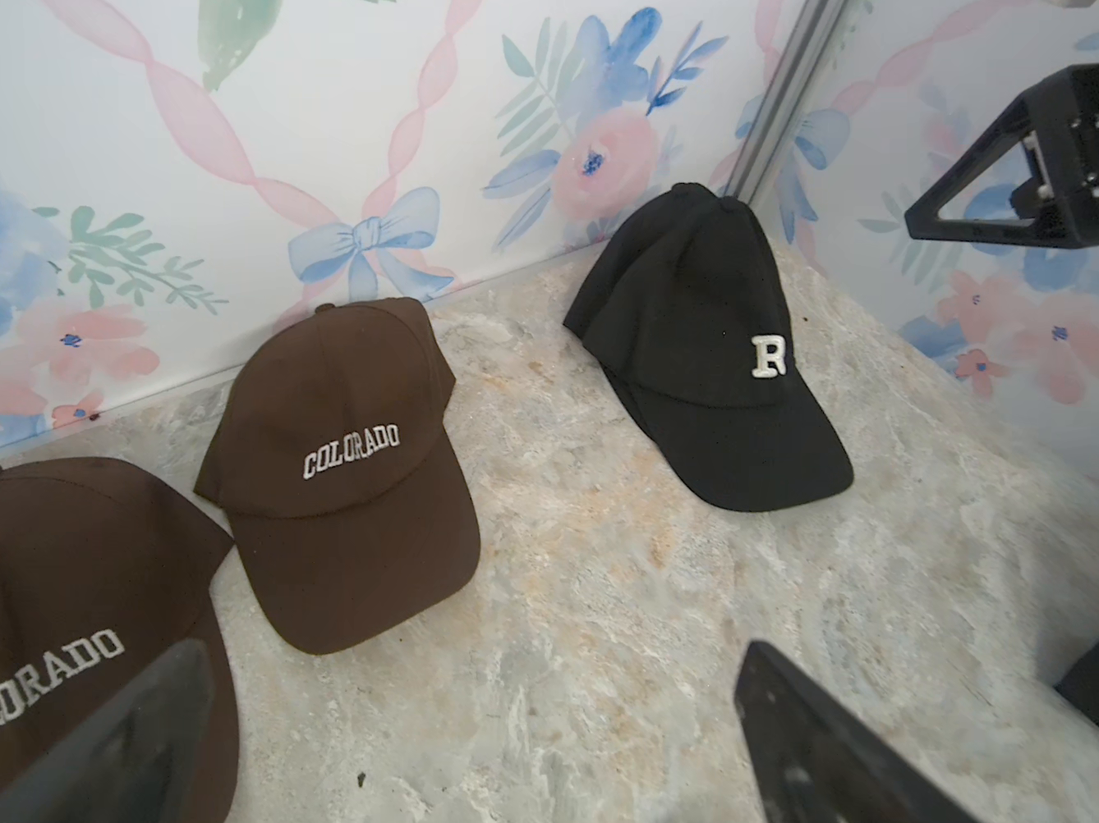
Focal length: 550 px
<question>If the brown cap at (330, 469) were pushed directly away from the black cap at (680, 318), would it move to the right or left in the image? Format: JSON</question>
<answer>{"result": "left"}</answer>
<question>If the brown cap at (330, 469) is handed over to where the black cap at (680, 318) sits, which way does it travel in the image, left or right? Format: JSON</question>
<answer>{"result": "right"}</answer>
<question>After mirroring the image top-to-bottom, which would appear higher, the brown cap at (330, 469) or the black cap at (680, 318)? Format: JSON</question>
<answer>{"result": "the brown cap"}</answer>
